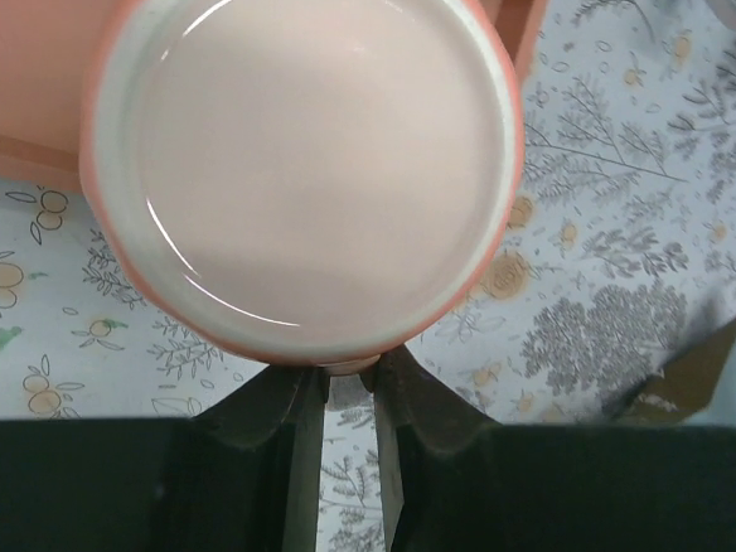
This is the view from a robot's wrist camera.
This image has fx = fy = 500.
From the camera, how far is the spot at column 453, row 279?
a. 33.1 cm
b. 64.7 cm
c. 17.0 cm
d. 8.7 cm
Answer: d.
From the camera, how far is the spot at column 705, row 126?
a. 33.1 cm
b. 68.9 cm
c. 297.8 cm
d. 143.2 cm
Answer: a.
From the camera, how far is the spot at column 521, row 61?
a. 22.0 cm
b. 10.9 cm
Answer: a.
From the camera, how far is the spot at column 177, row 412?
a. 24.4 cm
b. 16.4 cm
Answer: a.
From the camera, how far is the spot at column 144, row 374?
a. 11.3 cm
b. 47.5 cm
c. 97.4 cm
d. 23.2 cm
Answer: d.
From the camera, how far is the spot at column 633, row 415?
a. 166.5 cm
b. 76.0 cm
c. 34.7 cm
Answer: c.
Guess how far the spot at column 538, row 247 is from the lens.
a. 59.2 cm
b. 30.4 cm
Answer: b.
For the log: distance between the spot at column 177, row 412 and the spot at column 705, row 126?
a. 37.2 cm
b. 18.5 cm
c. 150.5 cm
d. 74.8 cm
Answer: a.
